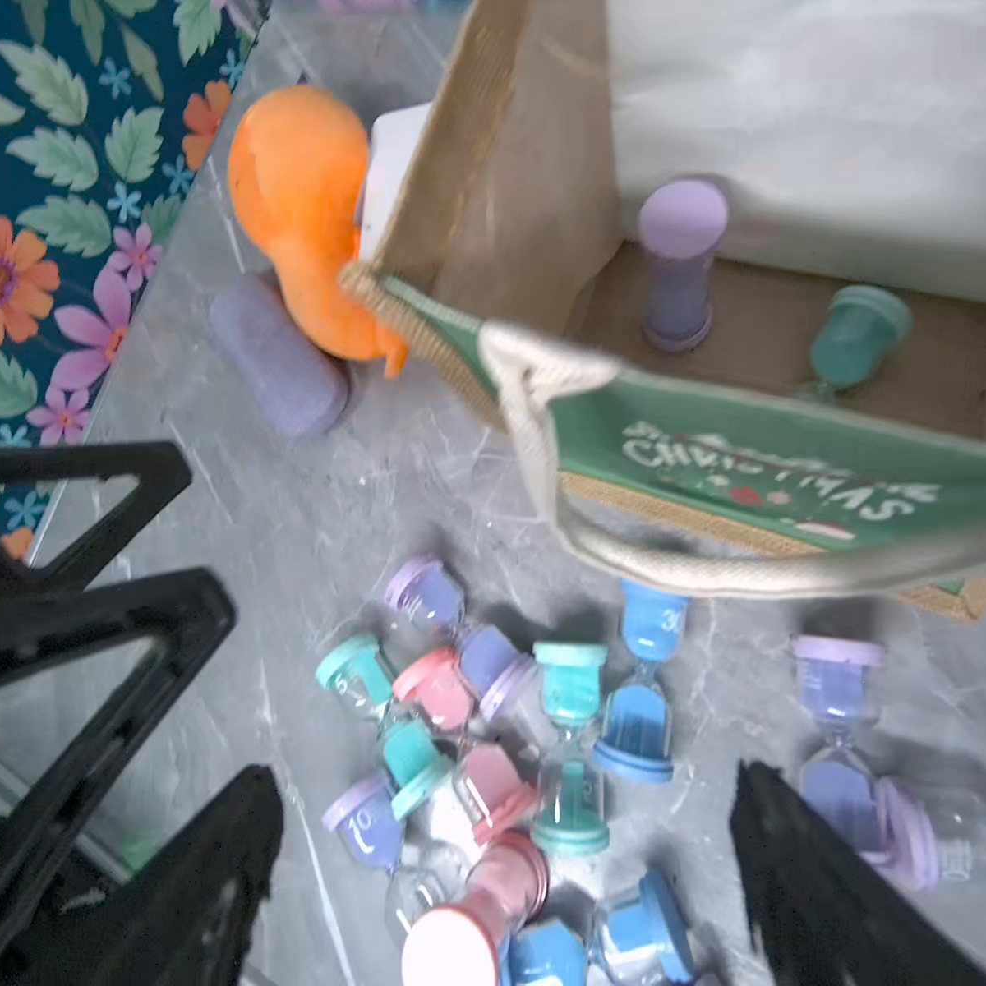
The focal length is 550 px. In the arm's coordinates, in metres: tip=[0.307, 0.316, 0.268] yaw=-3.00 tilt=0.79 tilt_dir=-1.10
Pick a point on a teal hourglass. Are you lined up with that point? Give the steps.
Teal hourglass: at (857, 334)
Spot straight below the gripper: (620, 699)
Offset right in the picture: about 0.140 m
Offset up in the picture: about 0.183 m
Picture right, in the arm's axes = (cos(yaw), sin(yaw)) = (cos(-3.00), sin(-3.00)) = (-0.990, -0.141)
Picture up, in the arm's axes = (-sin(yaw), cos(yaw)) = (0.141, -0.990)
Move = offset right * picture right + offset up * picture up = 0.140 * (-0.990, -0.141) + 0.183 * (0.141, -0.990) = (-0.113, -0.201) m
Target = tip + move = (0.307, 0.316) + (-0.113, -0.201) = (0.194, 0.115) m
Length of the move = sqrt((-0.113)^2 + (-0.201)^2) = 0.231 m
Lined up (within 0.02 m)? 0.231 >= 0.02, so no
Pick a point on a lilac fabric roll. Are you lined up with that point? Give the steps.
Lilac fabric roll: at (278, 359)
Spot straight below the gripper: (620, 699)
Offset right in the picture: about -0.237 m
Offset up in the picture: about 0.222 m
Picture right, in the arm's axes = (cos(yaw), sin(yaw)) = (cos(-3.00), sin(-3.00)) = (-0.990, -0.141)
Picture up, in the arm's axes = (-sin(yaw), cos(yaw)) = (0.141, -0.990)
Move = offset right * picture right + offset up * picture up = -0.237 * (-0.990, -0.141) + 0.222 * (0.141, -0.990) = (0.266, -0.186) m
Target = tip + move = (0.307, 0.316) + (0.266, -0.186) = (0.573, 0.130) m
Length of the move = sqrt(0.266^2 + (-0.186)^2) = 0.325 m
Lined up (within 0.02 m)? 0.325 >= 0.02, so no
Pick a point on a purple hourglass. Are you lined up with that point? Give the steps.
Purple hourglass: at (683, 265)
Spot straight below the gripper: (620, 699)
Offset right in the picture: about 0.049 m
Offset up in the picture: about 0.198 m
Picture right, in the arm's axes = (cos(yaw), sin(yaw)) = (cos(-3.00), sin(-3.00)) = (-0.990, -0.141)
Picture up, in the arm's axes = (-sin(yaw), cos(yaw)) = (0.141, -0.990)
Move = offset right * picture right + offset up * picture up = 0.049 * (-0.990, -0.141) + 0.198 * (0.141, -0.990) = (-0.021, -0.203) m
Target = tip + move = (0.307, 0.316) + (-0.021, -0.203) = (0.286, 0.113) m
Length of the move = sqrt((-0.021)^2 + (-0.203)^2) = 0.204 m
Lined up (within 0.02 m)? 0.204 >= 0.02, so no
